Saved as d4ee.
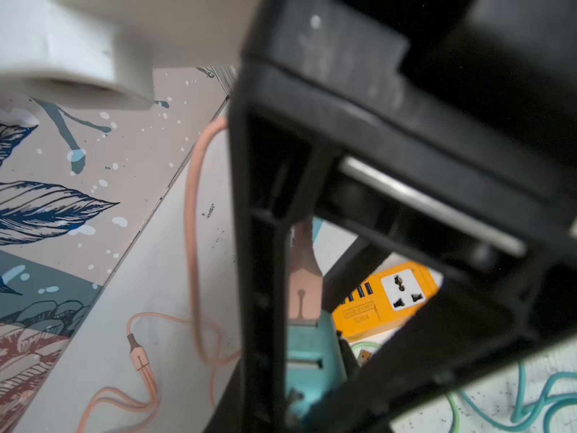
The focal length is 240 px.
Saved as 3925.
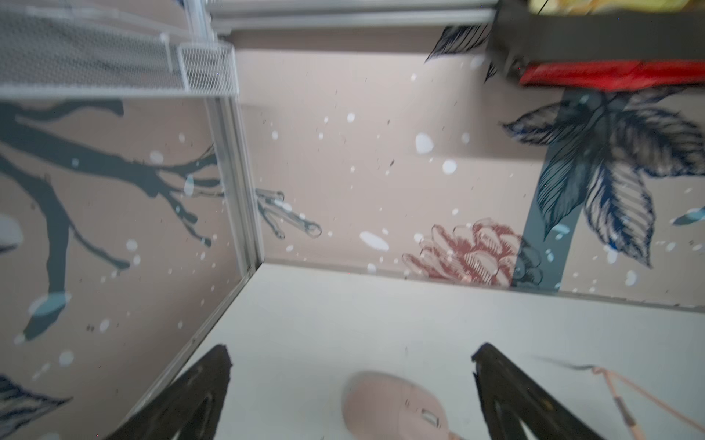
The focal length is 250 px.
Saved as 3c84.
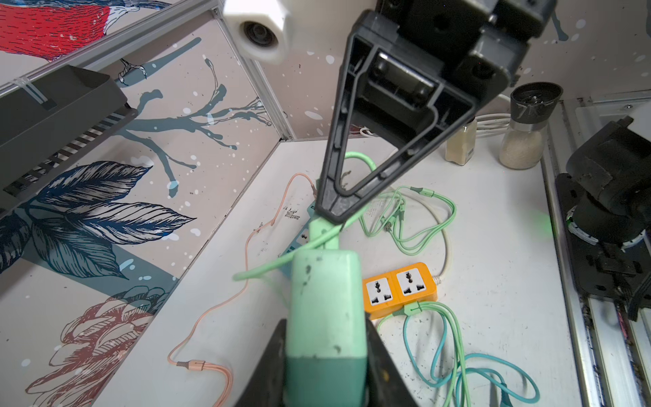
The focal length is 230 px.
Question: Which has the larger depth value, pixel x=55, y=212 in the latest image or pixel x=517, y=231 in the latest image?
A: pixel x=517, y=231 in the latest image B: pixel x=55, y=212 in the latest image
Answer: B

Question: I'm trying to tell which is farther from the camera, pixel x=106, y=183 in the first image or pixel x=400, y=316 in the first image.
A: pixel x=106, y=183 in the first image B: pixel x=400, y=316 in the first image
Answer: A

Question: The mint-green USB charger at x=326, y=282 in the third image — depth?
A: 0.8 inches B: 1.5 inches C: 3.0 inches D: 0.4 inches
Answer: C

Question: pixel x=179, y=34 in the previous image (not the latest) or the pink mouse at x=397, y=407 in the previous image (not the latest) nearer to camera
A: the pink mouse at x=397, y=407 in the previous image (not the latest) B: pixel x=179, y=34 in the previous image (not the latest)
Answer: A

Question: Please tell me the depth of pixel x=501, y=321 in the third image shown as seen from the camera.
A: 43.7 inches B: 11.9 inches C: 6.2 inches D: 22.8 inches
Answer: B

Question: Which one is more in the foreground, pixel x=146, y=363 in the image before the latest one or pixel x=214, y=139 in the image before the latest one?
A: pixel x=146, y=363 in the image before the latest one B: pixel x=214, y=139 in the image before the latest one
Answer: A

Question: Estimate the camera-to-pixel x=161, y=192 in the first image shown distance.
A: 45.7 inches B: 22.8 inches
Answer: B

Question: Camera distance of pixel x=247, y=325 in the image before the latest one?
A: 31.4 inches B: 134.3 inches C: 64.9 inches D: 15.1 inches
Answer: D

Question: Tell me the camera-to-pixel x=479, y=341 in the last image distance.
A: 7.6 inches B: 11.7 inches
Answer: B

